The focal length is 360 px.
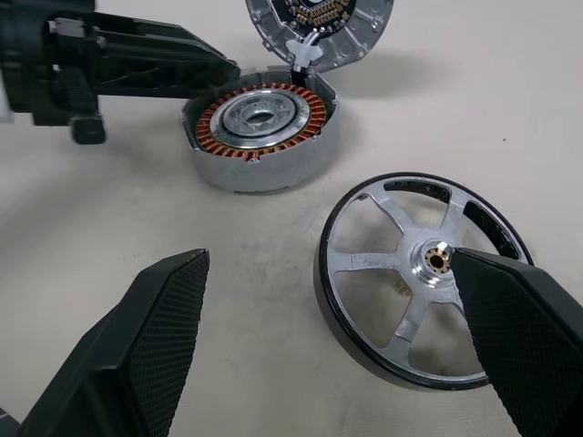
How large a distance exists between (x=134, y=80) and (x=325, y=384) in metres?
0.166

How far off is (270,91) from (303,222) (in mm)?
87

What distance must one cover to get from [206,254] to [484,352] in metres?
0.074

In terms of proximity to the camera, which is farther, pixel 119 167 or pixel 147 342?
pixel 119 167

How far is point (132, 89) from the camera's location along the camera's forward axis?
0.599 ft

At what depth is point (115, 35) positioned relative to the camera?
16.4 centimetres

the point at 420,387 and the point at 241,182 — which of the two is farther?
the point at 241,182

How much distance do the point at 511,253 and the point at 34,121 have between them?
0.222 meters

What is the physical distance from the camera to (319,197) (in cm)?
18.8

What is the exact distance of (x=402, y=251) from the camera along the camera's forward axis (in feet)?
0.434

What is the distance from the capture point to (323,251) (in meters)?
0.131

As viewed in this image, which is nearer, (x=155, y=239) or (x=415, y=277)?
(x=415, y=277)

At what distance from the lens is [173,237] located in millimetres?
184

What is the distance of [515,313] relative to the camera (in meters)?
0.073

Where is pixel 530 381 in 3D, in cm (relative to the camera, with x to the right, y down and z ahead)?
(4.6, 3.1, 6.8)

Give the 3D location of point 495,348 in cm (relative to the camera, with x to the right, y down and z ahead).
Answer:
(4.6, 2.9, 7.9)

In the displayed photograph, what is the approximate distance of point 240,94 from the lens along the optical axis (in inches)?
8.47

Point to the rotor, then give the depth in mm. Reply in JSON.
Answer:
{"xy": [424, 278], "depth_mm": 127}
